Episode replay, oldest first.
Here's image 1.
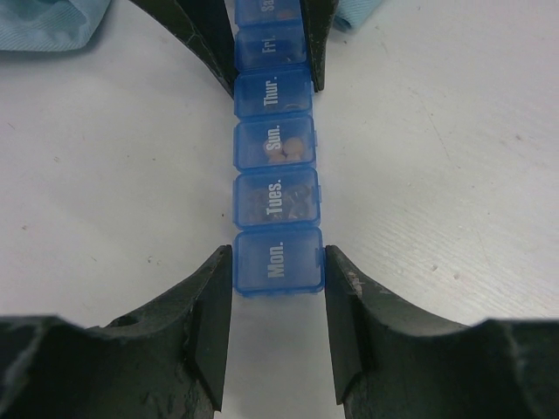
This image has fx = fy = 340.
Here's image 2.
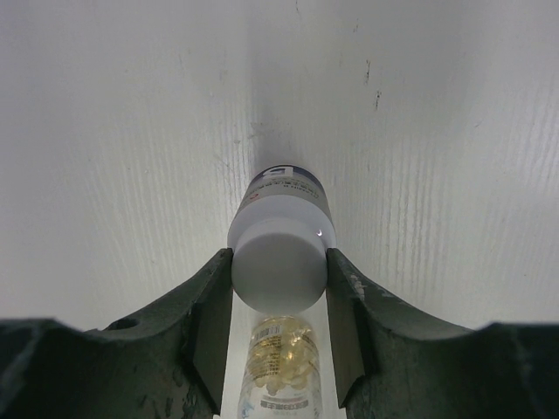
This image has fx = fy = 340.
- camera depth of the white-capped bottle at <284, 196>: 147 millimeters
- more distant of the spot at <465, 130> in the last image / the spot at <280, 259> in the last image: the spot at <465, 130> in the last image
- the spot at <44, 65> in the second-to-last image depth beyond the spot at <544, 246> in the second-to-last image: 68 millimeters
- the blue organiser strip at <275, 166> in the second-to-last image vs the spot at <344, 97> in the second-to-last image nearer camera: the blue organiser strip at <275, 166> in the second-to-last image
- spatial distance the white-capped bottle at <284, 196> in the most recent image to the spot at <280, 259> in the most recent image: 30 millimeters
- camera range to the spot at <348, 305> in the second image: 86 millimeters
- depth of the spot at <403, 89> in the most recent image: 187 millimeters
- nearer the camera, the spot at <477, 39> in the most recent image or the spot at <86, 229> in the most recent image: the spot at <477, 39> in the most recent image
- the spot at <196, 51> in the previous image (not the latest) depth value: 155 millimeters
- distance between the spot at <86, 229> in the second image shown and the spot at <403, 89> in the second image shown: 217 millimeters
